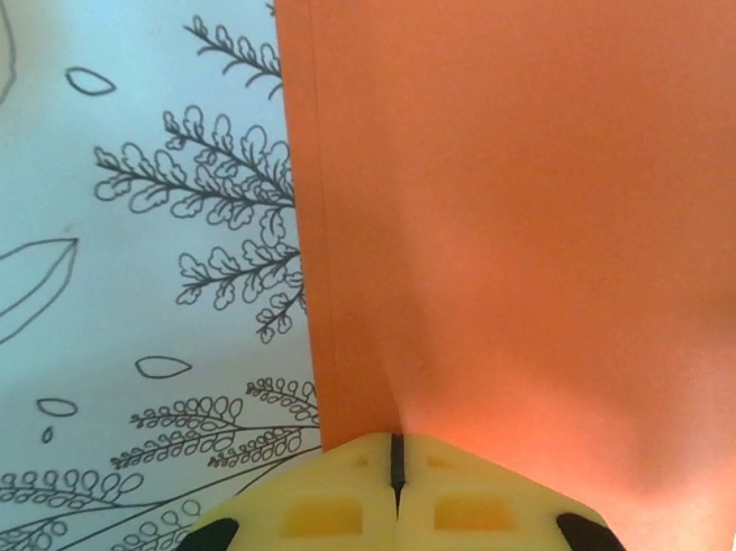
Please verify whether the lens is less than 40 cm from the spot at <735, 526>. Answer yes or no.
yes
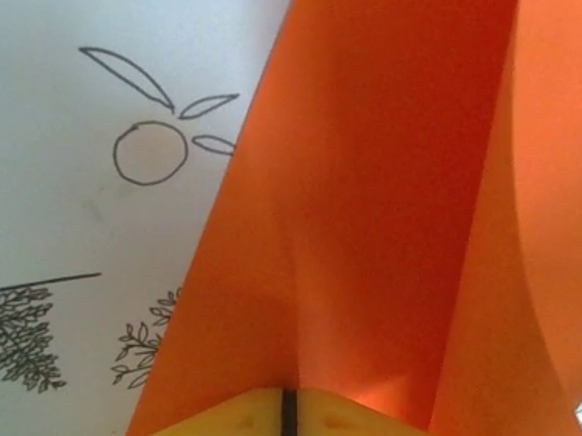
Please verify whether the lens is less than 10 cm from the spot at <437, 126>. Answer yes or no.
yes
